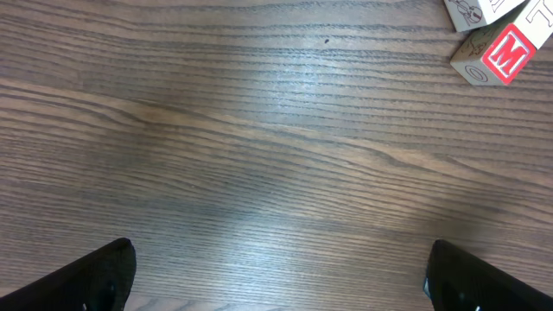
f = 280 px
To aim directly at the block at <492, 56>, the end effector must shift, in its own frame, up.
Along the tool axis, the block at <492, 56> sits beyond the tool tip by 12.8 centimetres.
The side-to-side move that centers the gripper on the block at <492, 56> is 14.6 centimetres right.
